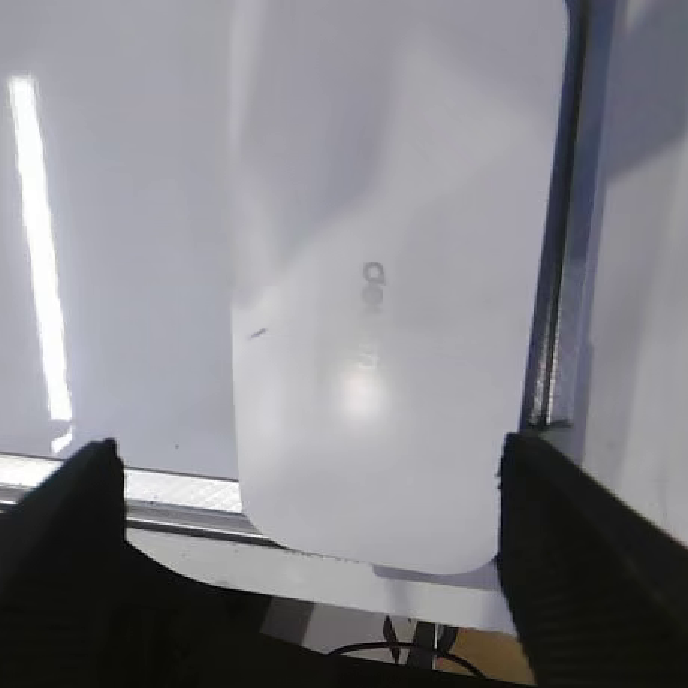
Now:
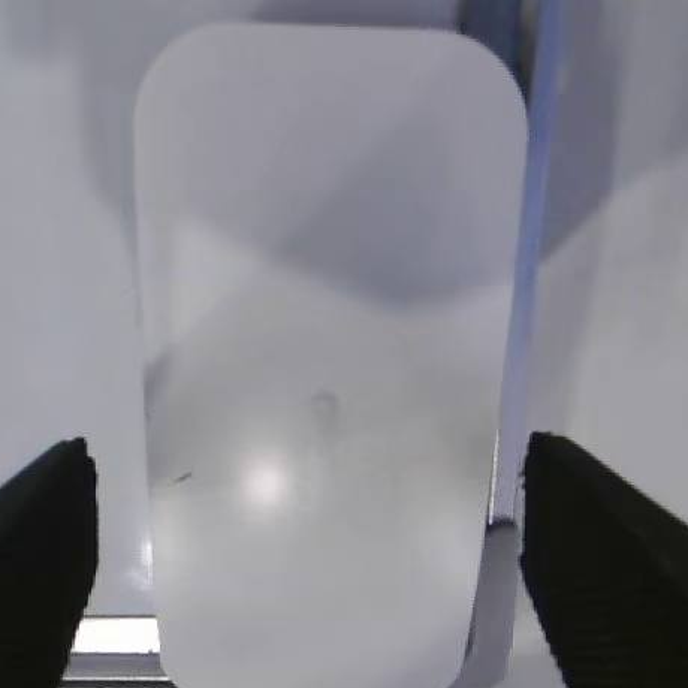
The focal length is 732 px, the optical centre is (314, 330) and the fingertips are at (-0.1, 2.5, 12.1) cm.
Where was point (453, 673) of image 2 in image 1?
[491, 551]
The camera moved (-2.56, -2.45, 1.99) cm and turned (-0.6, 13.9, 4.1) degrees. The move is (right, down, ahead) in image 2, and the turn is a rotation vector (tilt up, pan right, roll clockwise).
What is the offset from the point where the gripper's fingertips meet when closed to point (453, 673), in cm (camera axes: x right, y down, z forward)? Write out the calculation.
In image 1: (491, 551)
Lens distortion: small
Corrected for the turn = (491, 551) rotated by (0.6, -13.9, -4.1) degrees = (324, 530)
Parallax in y = 530 − 673 = -143 px
Pixels from centre = 530 − 330 = 200 px
Depth = (focal length × move down − pixels from centre × move ahead) ÷ parallax = (732 × (-2.45) − 200 × 1.99) ÷ (-143) = (-1793.4 − 398) ÷ (-143) = -2191.4 ÷ (-143) = 15.3 cm
Right of the camera = (x − centre x) × depth ÷ focal length = (453 − 314) × 15.3 ÷ 732 = 2.9 cm
Down from the camera = (y − centre y) × depth ÷ focal length = (673 − 330) × 15.3 ÷ 732 = 7.2 cm
From the fingertips = (right, down, depth) − fingertips = (2.9, 7.2, 15.3) − (-0.1, 2.5, 12.1) = (3.0, 4.7, 3.2) cm
Would closing now pinch that exact spot? no
